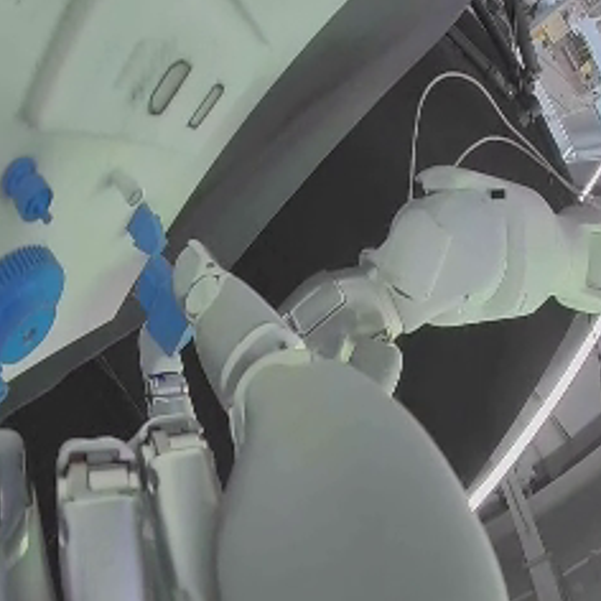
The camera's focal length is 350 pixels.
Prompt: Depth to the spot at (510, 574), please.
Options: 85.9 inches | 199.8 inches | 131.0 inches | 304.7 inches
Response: 85.9 inches

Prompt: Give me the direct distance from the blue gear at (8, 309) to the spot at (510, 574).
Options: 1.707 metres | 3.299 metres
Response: 3.299 metres

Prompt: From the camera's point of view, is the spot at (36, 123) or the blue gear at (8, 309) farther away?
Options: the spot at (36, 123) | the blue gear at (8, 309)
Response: the blue gear at (8, 309)

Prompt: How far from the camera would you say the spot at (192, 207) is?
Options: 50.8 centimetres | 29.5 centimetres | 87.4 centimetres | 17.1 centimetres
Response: 29.5 centimetres

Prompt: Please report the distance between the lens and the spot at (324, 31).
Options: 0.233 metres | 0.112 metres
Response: 0.233 metres

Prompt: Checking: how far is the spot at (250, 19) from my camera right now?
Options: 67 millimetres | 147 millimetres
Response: 147 millimetres

